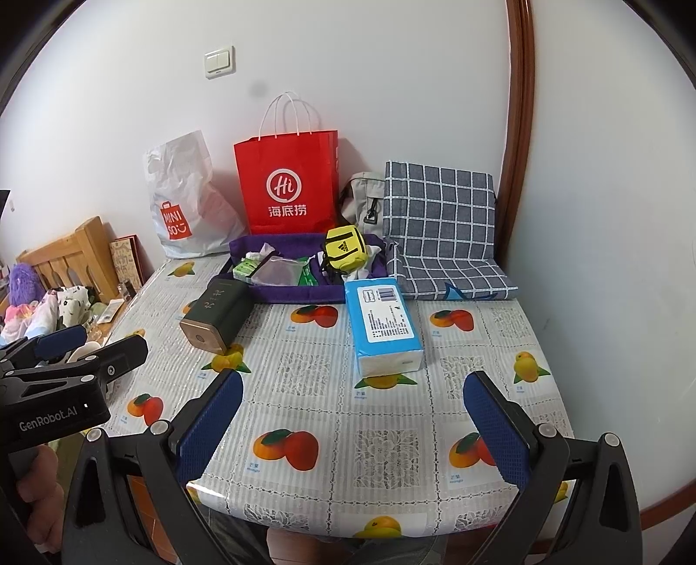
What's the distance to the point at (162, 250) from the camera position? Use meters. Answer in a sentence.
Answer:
Along the camera's viewing axis, the point at (162, 250) is 0.807 meters out.
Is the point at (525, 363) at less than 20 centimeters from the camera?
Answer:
No
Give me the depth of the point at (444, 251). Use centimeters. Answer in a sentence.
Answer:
The point at (444, 251) lies at roughly 57.9 centimeters from the camera.
